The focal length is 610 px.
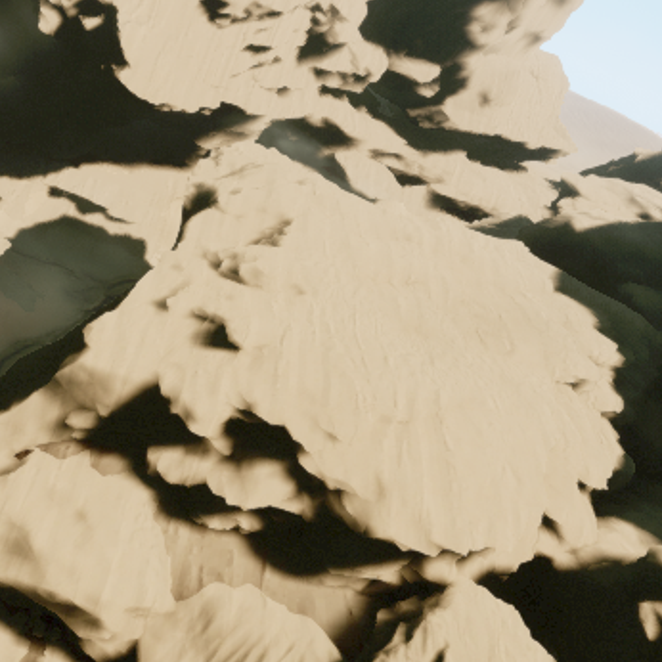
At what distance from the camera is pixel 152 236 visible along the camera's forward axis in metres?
62.8

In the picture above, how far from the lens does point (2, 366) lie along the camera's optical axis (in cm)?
3964

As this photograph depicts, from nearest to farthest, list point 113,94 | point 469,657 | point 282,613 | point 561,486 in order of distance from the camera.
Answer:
point 469,657 < point 282,613 < point 561,486 < point 113,94

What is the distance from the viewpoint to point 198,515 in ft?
85.2

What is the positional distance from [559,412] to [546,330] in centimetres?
512

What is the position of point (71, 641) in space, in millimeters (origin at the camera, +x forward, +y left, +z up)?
(24609, 9941, -11468)

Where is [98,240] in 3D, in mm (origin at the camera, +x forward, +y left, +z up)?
(59224, 23675, 9255)

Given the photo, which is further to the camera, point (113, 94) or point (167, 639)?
point (113, 94)

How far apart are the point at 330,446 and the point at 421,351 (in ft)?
24.0

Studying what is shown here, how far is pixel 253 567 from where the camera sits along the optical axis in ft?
83.6

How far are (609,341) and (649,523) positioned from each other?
935 cm

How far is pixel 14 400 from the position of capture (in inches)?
1101

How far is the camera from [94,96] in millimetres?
51110

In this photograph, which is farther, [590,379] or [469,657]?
[590,379]

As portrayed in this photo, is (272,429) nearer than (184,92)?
Yes

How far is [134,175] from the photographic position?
64982 millimetres

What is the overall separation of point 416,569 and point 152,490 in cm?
1074

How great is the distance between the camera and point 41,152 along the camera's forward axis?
5655 centimetres

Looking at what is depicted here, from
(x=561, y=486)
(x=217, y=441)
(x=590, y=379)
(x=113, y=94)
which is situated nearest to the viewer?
(x=217, y=441)

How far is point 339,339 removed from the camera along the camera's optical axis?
28.9 metres

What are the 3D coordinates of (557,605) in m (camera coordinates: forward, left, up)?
(28.59, -8.91, -10.70)

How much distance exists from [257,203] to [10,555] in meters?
22.0

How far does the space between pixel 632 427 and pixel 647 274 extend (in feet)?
46.9
